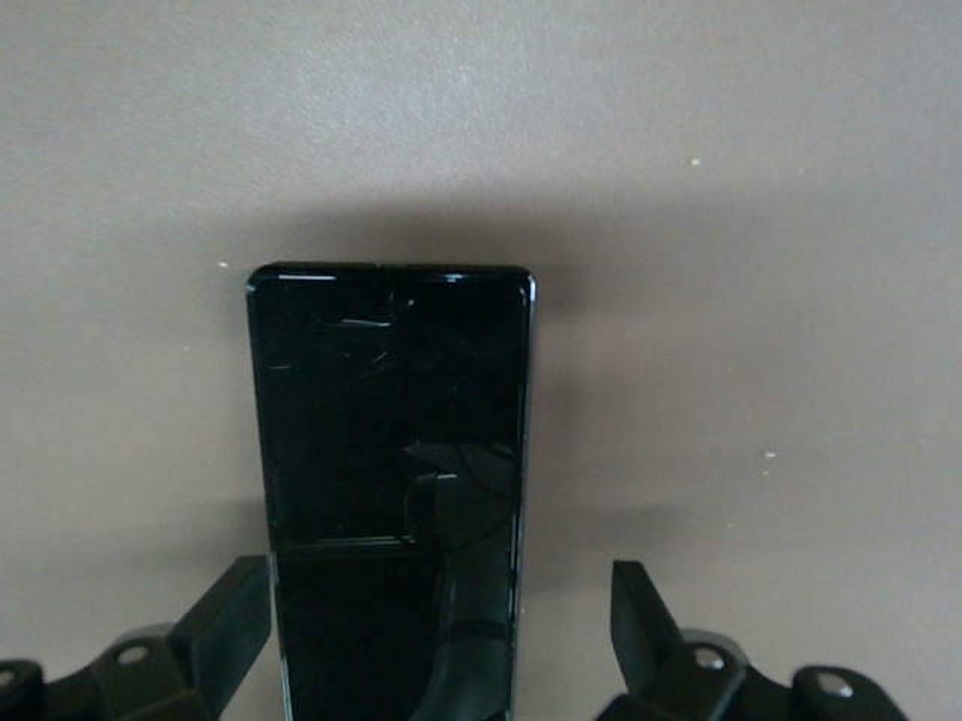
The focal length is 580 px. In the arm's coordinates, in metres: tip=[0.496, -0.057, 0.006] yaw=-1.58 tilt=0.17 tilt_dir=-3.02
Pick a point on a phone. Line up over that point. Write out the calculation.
Phone: pixel (396, 451)
Where the gripper would land: (446, 574)
Gap right in the image ≈ -0.011 m
Gap up in the image ≈ 0.040 m
Image right, in the arm's axes = (cos(yaw), sin(yaw)) = (cos(-1.58), sin(-1.58)) = (-0.009, -1.000)
Image up, in the arm's axes = (-sin(yaw), cos(yaw)) = (1.000, -0.009)
Move = gap right * image right + gap up * image up = -0.011 * (-0.009, -1.000) + 0.040 * (1.000, -0.009) = (0.040, 0.011) m
Target = tip + move = (0.496, -0.057) + (0.040, 0.011) = (0.536, -0.046) m
Distance to move = sqrt(0.040^2 + 0.011^2) = 0.041 m
Lined up already (within 0.02 m)? 0.041 >= 0.02, so no
